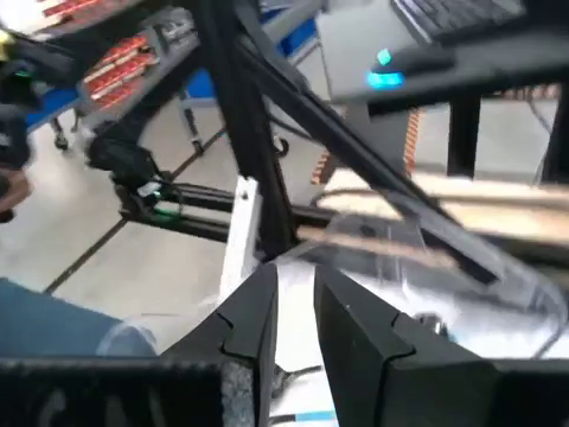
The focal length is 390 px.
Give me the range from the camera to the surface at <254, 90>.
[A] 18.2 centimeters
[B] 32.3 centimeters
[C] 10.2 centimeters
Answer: B
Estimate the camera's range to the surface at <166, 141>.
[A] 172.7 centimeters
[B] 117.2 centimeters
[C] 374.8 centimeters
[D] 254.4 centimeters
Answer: D
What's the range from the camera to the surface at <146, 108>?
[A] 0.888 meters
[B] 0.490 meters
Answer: B
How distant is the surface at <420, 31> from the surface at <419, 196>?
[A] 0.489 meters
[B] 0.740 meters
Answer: A
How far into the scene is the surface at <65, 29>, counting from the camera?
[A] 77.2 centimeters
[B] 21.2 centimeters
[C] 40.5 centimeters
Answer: C
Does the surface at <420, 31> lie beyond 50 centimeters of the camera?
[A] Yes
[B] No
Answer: A
